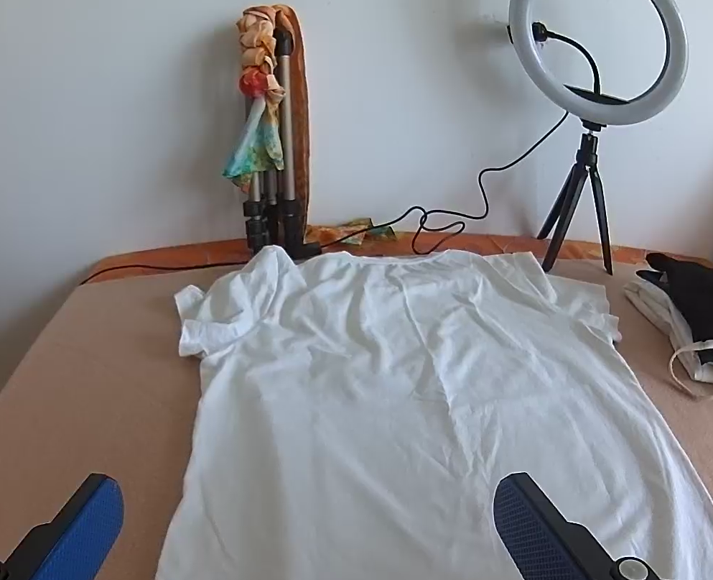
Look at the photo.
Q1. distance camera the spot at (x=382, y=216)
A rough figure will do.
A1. 669 millimeters.

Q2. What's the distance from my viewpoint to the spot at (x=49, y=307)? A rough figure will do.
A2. 663 millimeters.

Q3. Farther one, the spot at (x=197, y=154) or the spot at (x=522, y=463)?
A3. The spot at (x=197, y=154).

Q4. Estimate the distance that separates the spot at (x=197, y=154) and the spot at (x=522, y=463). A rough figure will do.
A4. 555 millimeters.

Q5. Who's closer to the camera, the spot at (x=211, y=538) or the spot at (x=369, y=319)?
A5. The spot at (x=211, y=538).

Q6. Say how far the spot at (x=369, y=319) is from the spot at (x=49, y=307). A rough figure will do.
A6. 607 millimeters.

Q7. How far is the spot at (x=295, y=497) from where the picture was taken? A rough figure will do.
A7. 262 millimeters.

